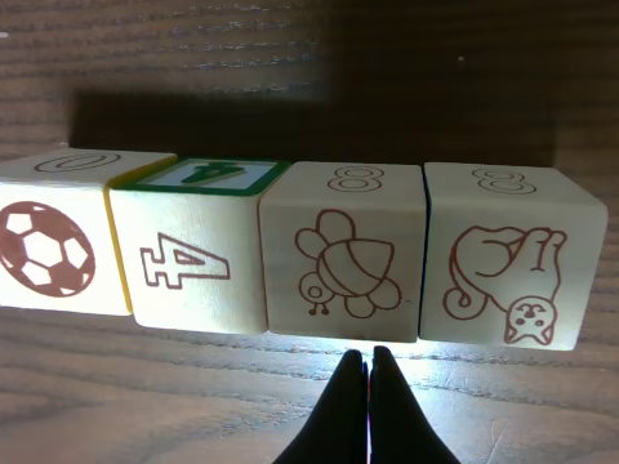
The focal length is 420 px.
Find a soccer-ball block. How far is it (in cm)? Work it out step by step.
Position in the image: (44, 251)
Opposite edges: (3, 209), (83, 289)
Size in pixels = √((83 − 3)² + (289 − 209)²) = 113 px
Physical size ≈ 2.1 cm
Distance from the camera = focal length × physical size / size in pixels = 420 × 2.1 / 113 = 7.8 cm
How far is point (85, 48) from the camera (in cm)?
9.6
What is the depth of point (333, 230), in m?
0.07
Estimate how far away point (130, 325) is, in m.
0.12
